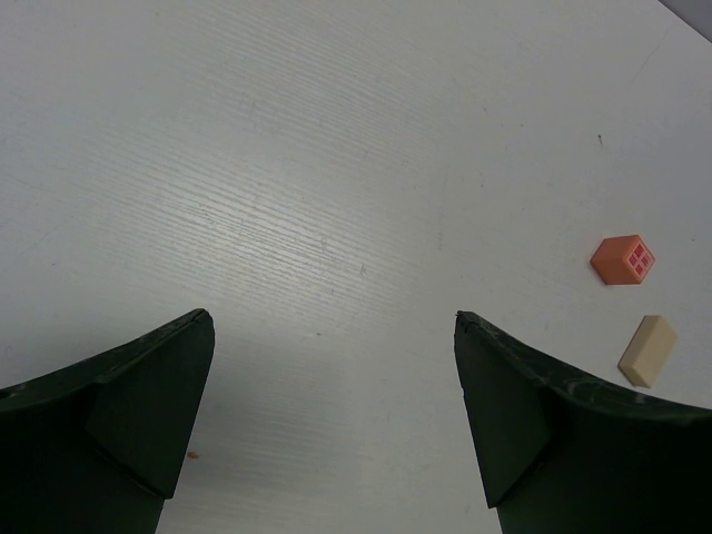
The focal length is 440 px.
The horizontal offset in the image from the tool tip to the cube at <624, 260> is 23 cm right.
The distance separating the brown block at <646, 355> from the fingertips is 35 cm.
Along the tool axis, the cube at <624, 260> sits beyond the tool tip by 15 cm.
